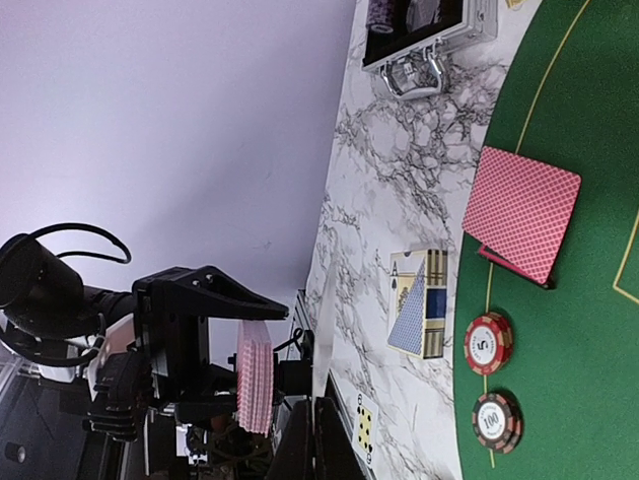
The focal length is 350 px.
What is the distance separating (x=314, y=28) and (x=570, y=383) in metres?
0.619

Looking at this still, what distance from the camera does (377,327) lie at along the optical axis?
0.387 meters

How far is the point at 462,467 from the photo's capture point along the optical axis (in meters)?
0.216

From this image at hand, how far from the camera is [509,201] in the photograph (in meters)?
0.198

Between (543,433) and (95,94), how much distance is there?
0.730 meters

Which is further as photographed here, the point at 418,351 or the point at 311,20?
the point at 311,20

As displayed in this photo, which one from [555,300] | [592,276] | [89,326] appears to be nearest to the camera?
[592,276]

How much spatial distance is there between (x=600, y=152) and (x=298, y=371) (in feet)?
1.706

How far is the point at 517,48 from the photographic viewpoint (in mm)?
197

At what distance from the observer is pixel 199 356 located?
25.9 cm

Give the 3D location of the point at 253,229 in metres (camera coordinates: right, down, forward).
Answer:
(-0.130, -0.020, 0.675)

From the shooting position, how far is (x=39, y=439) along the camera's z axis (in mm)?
2839

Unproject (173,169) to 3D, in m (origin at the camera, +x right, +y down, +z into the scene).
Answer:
(-0.264, -0.127, 0.589)

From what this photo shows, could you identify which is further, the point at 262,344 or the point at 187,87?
the point at 187,87

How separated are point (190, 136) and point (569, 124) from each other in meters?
0.569

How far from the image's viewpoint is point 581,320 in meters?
0.149

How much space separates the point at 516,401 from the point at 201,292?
214 mm

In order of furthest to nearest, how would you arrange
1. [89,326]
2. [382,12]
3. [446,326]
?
[382,12], [446,326], [89,326]

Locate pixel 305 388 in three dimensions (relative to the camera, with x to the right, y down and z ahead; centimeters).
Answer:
(-2.2, 24.3, 54.0)

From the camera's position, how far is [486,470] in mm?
191

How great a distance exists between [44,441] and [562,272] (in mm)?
5166

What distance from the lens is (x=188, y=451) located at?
8.700ft

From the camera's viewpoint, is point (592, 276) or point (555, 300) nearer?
point (592, 276)
